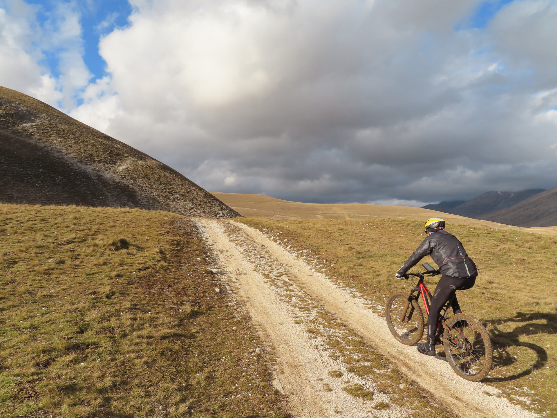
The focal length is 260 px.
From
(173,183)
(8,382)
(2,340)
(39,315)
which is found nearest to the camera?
(8,382)

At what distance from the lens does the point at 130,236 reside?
18280mm

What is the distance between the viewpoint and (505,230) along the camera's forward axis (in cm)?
2645

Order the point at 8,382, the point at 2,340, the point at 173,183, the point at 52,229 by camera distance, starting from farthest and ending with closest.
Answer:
the point at 173,183 > the point at 52,229 > the point at 2,340 > the point at 8,382

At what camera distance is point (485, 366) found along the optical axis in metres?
6.00

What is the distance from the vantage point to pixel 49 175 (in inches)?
1781

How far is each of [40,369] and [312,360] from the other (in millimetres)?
6606

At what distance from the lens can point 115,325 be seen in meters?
8.18

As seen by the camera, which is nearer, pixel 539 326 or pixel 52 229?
pixel 539 326

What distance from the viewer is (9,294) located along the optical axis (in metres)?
9.22

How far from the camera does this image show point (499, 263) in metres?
17.7

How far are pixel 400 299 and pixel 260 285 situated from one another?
699 centimetres

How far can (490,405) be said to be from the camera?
5.58m

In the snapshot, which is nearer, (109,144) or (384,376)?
(384,376)

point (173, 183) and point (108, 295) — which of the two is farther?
point (173, 183)

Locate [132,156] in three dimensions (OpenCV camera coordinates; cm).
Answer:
(-3859, -1385, 6824)

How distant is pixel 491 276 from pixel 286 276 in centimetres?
1167

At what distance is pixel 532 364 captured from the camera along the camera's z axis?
22.6 feet

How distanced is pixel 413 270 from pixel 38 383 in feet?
56.8

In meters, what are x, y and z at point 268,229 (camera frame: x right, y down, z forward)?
(-1.16, 2.35, 29.71)

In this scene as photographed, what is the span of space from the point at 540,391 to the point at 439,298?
8.83 ft

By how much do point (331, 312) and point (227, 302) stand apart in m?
4.47

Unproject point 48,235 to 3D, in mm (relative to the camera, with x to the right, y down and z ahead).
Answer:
(-14068, 1643, 15748)
